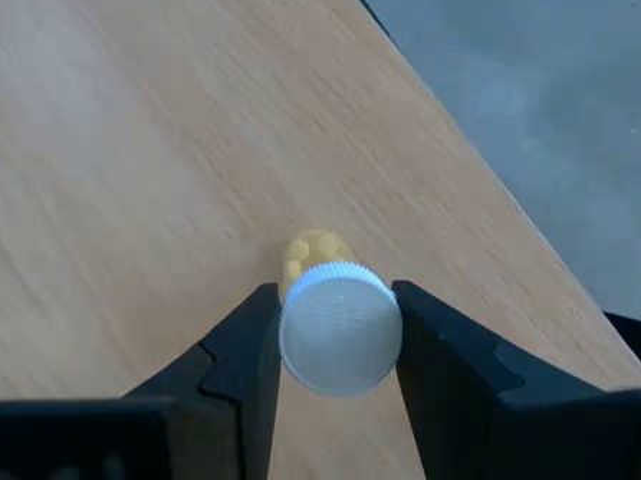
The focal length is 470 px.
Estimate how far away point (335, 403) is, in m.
0.161
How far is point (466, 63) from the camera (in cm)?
117.5
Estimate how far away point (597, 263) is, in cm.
119.2
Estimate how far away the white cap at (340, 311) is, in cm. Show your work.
Actual span ≈ 2.7 cm
Opposite edges: (340, 262), (340, 395)
Apparent span = 395 − 262 = 133 px
Depth = focal length × actual span ÷ apparent span = 470 × 2.7 ÷ 133 = 9.5 cm
